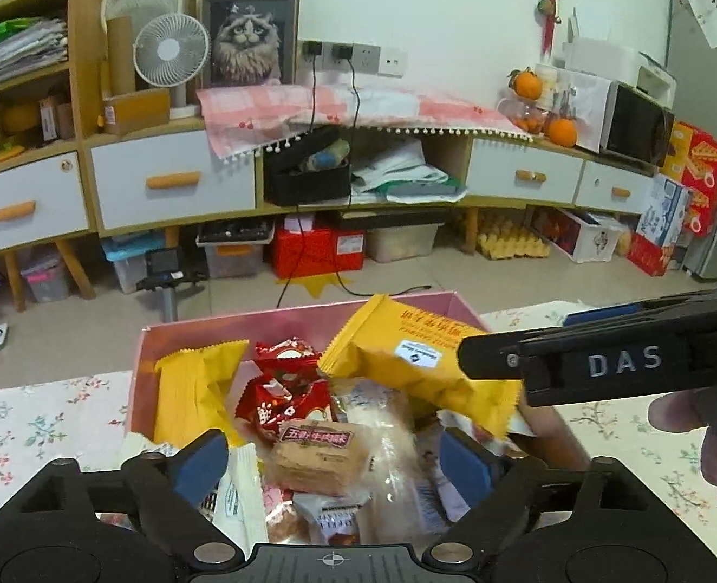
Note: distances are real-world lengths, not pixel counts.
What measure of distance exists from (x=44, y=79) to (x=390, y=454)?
1114 mm

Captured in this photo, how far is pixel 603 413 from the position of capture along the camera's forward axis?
0.29m

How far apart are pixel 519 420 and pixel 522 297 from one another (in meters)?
0.91

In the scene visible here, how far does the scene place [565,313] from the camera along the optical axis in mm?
418

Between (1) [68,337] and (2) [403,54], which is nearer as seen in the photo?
(1) [68,337]

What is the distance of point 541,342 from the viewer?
0.388ft

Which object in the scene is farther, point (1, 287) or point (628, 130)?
point (628, 130)

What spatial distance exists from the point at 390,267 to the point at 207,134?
23.56 inches

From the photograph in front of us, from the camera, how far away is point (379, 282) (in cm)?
105.8

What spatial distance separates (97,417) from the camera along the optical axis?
239 mm

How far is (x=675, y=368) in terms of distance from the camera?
3.33 inches

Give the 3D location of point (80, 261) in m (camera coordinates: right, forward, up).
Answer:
(-0.711, 0.863, 0.096)

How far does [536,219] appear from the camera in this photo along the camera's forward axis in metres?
1.49

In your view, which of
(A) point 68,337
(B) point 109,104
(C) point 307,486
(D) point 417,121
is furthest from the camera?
(D) point 417,121

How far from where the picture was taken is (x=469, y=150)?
3.283 ft

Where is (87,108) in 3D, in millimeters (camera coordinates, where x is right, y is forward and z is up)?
(-576, 671, 423)

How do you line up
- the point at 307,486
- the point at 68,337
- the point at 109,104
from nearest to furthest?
the point at 307,486, the point at 109,104, the point at 68,337

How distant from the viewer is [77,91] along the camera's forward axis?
61.4 centimetres

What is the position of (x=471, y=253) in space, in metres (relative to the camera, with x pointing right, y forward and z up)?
(0.359, 1.247, 0.125)

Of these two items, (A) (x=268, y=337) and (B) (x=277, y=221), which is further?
(B) (x=277, y=221)

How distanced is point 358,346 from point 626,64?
4.520 feet

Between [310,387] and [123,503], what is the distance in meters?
0.16

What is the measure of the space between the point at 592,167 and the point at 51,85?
160.5 cm
